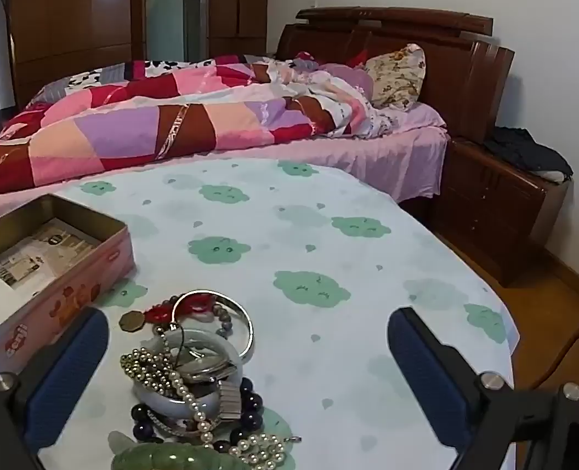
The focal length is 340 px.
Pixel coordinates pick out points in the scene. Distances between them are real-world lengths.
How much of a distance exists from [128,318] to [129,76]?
193.5 centimetres

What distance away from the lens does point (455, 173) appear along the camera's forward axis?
1362 millimetres

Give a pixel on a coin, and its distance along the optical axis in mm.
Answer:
[130, 321], 252 mm

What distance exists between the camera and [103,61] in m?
2.537

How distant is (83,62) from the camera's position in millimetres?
2436

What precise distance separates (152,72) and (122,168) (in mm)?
1356

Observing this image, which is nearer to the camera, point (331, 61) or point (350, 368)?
point (350, 368)

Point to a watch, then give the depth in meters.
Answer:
(214, 380), 0.184 meters

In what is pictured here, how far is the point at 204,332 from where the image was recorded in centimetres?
22.5

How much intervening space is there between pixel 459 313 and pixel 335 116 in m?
1.059

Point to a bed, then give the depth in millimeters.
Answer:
(200, 126), 959 millimeters

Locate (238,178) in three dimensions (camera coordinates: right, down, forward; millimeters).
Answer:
(-73, -81, 479)

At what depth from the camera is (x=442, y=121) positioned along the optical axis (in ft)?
4.726

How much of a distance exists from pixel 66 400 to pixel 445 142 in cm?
156.8

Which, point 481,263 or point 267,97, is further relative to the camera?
point 481,263

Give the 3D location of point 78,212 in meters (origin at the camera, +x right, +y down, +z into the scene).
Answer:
(-0.233, -0.022, 0.321)

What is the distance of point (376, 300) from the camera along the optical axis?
0.977 feet

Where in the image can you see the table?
(365, 279)

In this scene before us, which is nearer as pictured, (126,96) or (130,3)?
(126,96)

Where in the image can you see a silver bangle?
[244,315]

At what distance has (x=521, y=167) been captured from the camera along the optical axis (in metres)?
1.119

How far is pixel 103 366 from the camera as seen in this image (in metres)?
0.211
